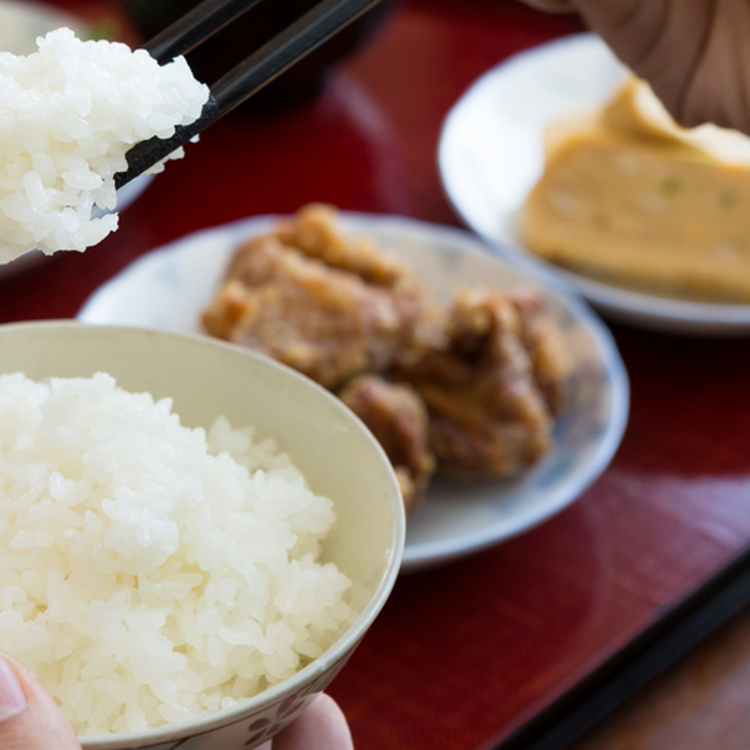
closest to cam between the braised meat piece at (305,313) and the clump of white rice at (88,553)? the clump of white rice
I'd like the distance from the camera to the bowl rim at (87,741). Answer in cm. 31.9 centimeters
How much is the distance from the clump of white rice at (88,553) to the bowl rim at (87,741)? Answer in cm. 3.5 centimeters
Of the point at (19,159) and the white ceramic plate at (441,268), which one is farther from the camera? the white ceramic plate at (441,268)
